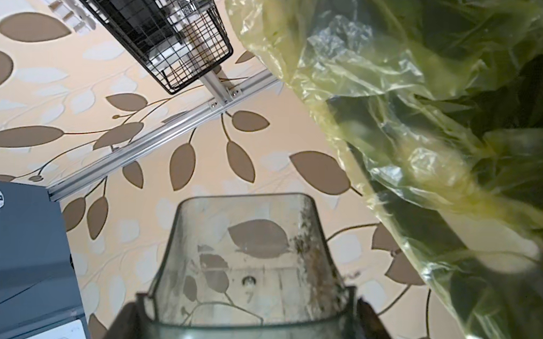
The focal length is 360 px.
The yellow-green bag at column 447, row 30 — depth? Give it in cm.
15.3 cm from the camera.
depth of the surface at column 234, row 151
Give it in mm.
The surface at column 234, row 151 sits about 924 mm away.
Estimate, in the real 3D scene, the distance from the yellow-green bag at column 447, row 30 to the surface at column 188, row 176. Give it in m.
Approximately 0.848 m.
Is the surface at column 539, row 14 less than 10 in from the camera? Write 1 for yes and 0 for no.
1
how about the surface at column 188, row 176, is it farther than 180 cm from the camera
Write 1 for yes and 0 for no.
0
